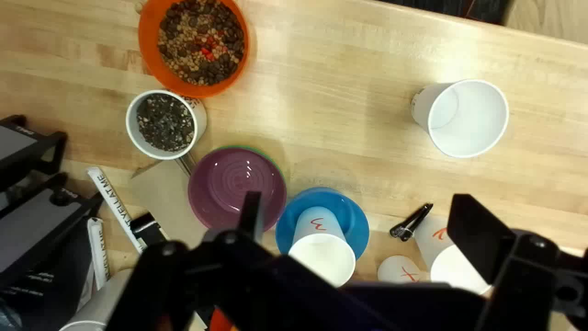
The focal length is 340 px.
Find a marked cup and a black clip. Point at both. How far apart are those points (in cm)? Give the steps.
Marked cup: pixel (317, 225), depth: about 40.8 cm
Black clip: pixel (410, 223), depth: about 48.5 cm
Offset across the image: about 14.0 cm
Depth offset = 48.5 - 40.8 = 7.7 cm
Straight-line distance = sqrt(offset across the image^2 + depth offset^2) = sqrt(14.0^2 + 7.7^2) = 16.0 cm
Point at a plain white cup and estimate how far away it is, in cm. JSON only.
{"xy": [470, 122], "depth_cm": 39.6}
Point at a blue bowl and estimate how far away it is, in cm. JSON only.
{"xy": [351, 216], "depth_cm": 44.9}
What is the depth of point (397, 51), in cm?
40.9
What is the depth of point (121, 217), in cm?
47.0
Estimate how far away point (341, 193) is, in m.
0.453
